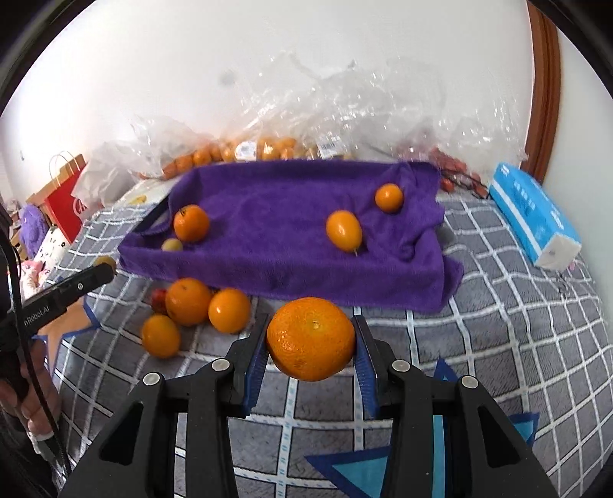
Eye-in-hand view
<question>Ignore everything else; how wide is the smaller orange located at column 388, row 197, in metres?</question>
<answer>0.033 metres</answer>
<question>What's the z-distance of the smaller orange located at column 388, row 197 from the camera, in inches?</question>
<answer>9.8 inches</answer>
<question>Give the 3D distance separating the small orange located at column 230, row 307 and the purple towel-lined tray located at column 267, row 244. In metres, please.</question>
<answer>0.093 metres</answer>
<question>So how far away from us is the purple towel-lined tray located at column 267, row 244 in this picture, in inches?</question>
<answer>9.3 inches</answer>
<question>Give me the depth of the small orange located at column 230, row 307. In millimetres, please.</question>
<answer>159 millimetres</answer>
